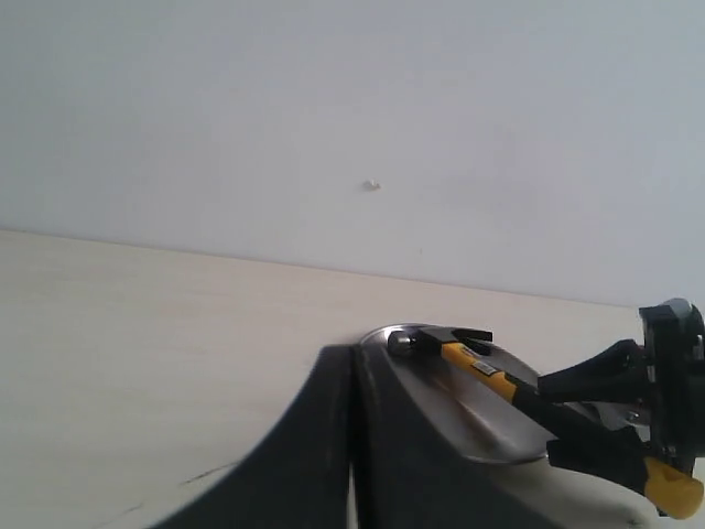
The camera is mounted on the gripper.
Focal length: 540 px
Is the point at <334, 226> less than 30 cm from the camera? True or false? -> False
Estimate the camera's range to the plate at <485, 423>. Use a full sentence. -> The range from the camera to the plate at <485, 423> is 48 cm.
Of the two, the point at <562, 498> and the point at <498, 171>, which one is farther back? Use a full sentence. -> Comparing the point at <562, 498> with the point at <498, 171>, the object at greater depth is the point at <498, 171>.
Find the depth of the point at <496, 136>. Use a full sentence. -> In camera coordinates, the point at <496, 136> has a depth of 68 cm.
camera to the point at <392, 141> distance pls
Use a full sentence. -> The camera is separated from the point at <392, 141> by 67 cm.
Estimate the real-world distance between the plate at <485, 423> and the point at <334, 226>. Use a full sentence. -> The distance of the plate at <485, 423> from the point at <334, 226> is about 32 cm.
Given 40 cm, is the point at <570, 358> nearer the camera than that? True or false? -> False
